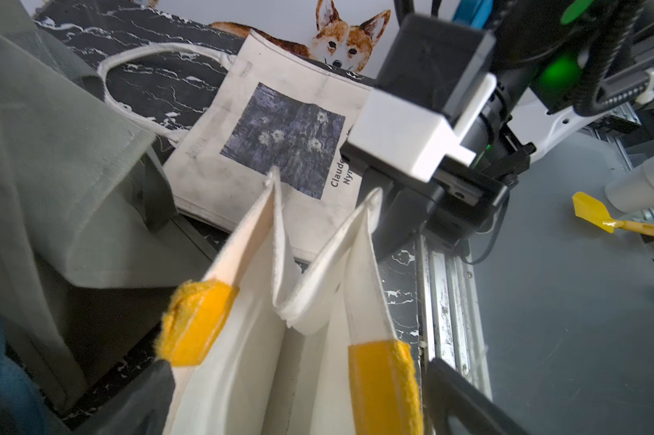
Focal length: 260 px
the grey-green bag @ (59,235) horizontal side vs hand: Left.
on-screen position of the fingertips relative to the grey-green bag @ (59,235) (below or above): Below.
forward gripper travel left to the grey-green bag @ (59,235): 6 centimeters.
